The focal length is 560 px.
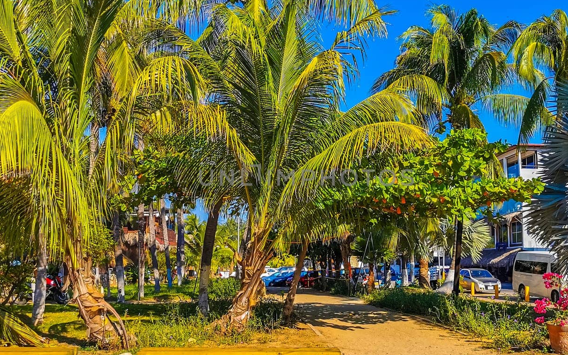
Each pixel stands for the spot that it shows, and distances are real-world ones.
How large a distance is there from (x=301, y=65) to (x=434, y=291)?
14.1 meters

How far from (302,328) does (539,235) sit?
5753 millimetres

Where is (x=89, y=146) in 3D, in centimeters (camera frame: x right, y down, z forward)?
(-336, -54, 977)

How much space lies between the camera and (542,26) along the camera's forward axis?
1775 centimetres

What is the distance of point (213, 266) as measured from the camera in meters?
45.3

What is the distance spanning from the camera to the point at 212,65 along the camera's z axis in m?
10.2

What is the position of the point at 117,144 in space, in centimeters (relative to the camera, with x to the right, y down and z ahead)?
(-264, -52, 894)

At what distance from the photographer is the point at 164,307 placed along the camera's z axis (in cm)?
1627

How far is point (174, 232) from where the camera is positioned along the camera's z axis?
5607 cm

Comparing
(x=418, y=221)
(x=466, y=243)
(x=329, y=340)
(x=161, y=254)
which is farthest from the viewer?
(x=161, y=254)

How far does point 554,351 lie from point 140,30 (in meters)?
9.48

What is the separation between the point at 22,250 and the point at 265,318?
520 cm

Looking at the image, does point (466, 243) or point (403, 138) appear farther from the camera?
point (466, 243)

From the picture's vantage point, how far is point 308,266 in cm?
4858

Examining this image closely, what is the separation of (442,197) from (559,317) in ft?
10.2

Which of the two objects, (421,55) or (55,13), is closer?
(55,13)

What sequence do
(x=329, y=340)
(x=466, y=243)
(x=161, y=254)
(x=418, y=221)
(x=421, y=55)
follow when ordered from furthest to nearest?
(x=161, y=254) > (x=466, y=243) > (x=421, y=55) > (x=418, y=221) > (x=329, y=340)

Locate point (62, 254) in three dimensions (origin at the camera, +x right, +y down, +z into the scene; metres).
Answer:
(-3.47, 1.21, 8.89)

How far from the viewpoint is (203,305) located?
12.5 m

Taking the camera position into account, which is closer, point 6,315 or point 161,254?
point 6,315

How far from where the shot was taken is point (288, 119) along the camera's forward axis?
9796mm

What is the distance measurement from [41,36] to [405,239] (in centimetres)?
2019

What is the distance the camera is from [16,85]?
24.7 ft
